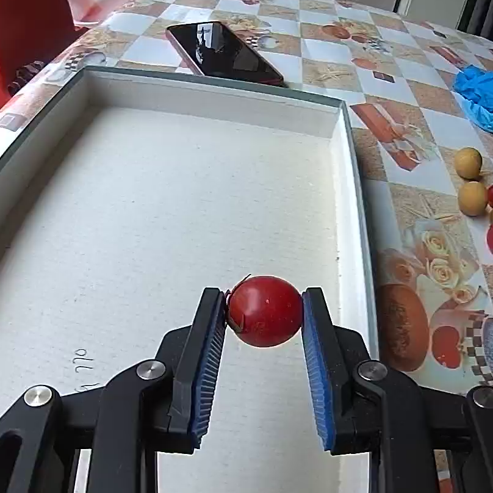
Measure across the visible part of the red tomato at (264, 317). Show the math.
Actual size ≈ 2.3 cm
Edge pixels: (264, 275), (264, 348)
Size in the image = 348 − 275 = 73 px
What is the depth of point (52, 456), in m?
0.05
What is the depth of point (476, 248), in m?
0.23
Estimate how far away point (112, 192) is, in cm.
22.0
